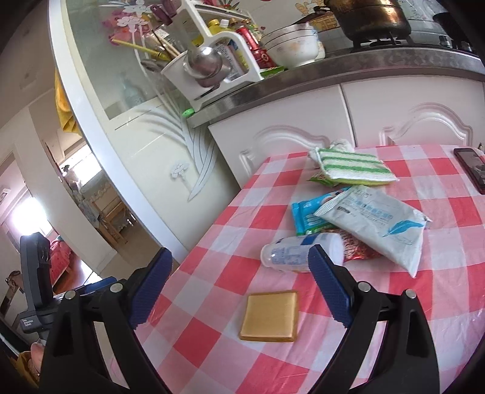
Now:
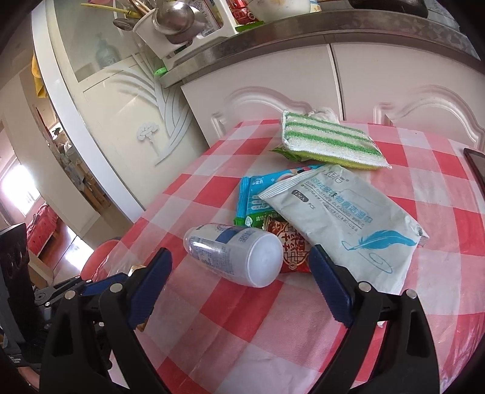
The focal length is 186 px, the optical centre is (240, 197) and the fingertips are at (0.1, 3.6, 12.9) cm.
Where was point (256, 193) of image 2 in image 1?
[310, 213]
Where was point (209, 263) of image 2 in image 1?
[296, 262]
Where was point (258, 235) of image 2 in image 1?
[331, 235]
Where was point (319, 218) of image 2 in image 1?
[361, 221]
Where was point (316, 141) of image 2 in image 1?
[346, 169]
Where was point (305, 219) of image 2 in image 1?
[352, 224]
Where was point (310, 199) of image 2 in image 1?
[351, 211]
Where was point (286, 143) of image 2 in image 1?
[328, 174]
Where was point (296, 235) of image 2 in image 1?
[347, 236]
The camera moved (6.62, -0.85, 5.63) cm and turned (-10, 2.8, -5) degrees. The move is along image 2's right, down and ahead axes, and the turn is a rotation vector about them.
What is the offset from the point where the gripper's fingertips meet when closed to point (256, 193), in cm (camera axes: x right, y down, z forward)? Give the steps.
Same point in image 1: (310, 213)
Lens distortion: too large to triangulate
Depth by eye ≈ 19.8 cm
Right of the camera = (x - centre x) * depth / focal length = (256 - 240) * 19.8 / 186 = 1.7 cm
Down from the camera = (y - centre y) * depth / focal length = (193 - 197) * 19.8 / 186 = -0.4 cm
Offset = (right, down, depth) - fingertips = (1.7, -0.4, 19.8) - (0.1, 3.6, 12.9) = (1.6, -4.0, 6.9) cm
Between the fingers? no
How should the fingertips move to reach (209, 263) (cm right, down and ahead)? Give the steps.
Same point in image 1: (296, 262)
Lens distortion: too large to triangulate
Depth by eye ≈ 12.9 cm
Right of the camera ≈ -2.2 cm
Down from the camera ≈ 4.8 cm
Offset = (right, down, depth) - fingertips = (-2.2, 4.8, 12.9) - (0.1, 3.6, 12.9) = (-2.3, 1.2, 0.0) cm
Between the fingers? maybe
